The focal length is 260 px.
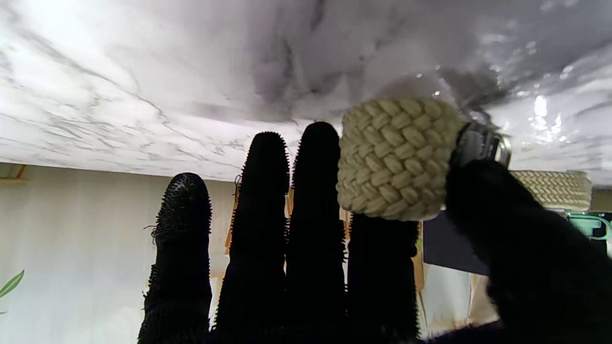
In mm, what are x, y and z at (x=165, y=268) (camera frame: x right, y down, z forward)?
(-50, 35, 98)

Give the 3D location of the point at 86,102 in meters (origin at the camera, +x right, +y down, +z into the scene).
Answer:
(-0.093, -0.031, 0.112)

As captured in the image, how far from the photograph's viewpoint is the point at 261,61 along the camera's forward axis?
0.245ft

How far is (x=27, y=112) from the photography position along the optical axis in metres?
0.127

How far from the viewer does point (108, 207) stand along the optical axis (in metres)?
0.424

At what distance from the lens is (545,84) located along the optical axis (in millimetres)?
81

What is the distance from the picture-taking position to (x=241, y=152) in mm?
208

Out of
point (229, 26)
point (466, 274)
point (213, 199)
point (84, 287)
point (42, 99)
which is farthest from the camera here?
point (466, 274)

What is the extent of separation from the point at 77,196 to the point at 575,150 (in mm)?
583

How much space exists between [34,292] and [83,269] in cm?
5.9

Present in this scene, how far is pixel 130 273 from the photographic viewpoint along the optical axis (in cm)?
41.7

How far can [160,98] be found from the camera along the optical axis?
104 mm

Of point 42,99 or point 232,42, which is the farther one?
point 42,99

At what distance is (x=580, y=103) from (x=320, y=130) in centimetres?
9.5

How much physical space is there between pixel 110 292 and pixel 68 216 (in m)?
0.133

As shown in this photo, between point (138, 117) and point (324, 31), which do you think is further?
point (138, 117)

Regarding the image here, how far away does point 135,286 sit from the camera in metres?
0.416

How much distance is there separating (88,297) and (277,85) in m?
0.472

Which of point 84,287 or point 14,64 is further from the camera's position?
point 84,287

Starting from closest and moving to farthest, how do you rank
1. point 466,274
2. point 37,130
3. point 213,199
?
point 37,130 < point 213,199 < point 466,274

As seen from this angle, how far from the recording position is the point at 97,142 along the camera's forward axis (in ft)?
0.626

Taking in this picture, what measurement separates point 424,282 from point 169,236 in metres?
1.164

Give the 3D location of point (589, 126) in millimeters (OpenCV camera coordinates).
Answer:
(133, -22, 117)
